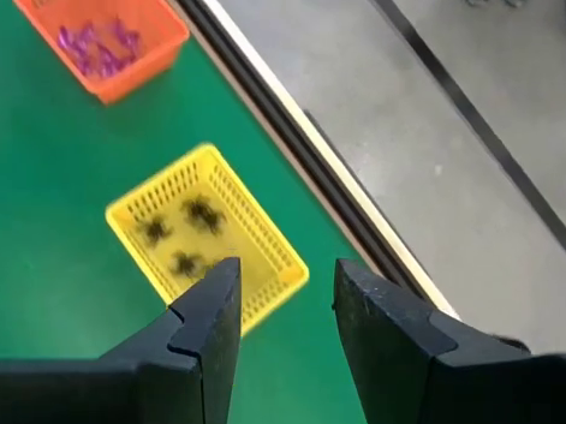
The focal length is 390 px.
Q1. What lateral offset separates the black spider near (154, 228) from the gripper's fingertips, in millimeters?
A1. 114 mm left

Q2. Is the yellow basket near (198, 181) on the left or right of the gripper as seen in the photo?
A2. left

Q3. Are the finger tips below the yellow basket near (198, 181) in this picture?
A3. yes

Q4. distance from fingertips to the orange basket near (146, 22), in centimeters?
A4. approximately 40.4 cm

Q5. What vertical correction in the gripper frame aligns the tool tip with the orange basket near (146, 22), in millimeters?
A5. 102 mm up

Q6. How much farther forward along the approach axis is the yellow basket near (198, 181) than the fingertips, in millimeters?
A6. approximately 291 mm

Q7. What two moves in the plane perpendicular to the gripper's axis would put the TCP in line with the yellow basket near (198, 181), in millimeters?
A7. 74 mm left / 54 mm down

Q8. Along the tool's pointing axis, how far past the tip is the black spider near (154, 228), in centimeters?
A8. approximately 25.7 cm

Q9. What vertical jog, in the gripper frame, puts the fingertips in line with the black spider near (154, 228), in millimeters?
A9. 91 mm down

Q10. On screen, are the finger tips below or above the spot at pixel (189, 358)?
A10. above

